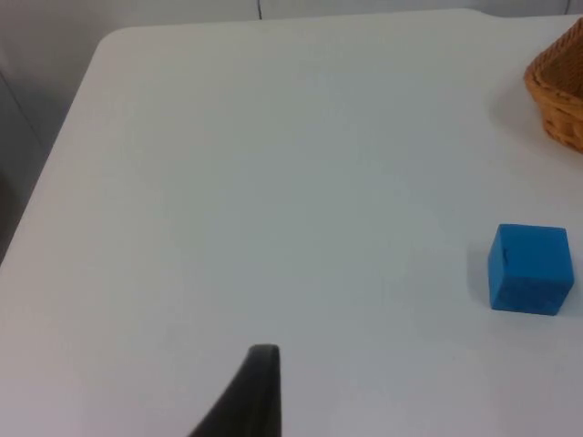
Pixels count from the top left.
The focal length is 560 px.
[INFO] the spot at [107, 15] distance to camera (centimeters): 74
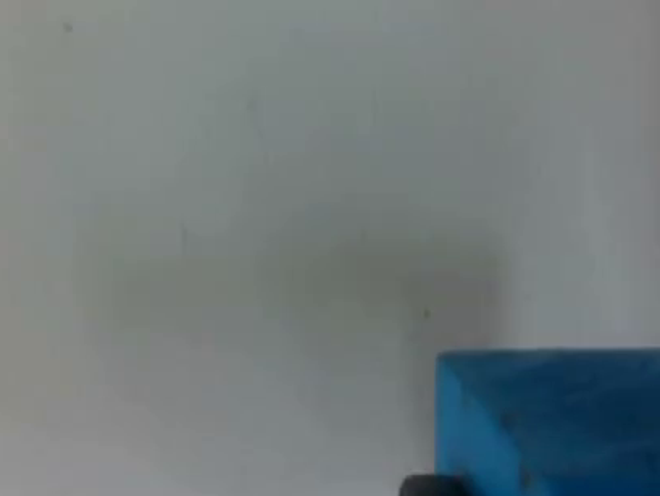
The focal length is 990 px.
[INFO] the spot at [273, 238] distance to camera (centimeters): 16
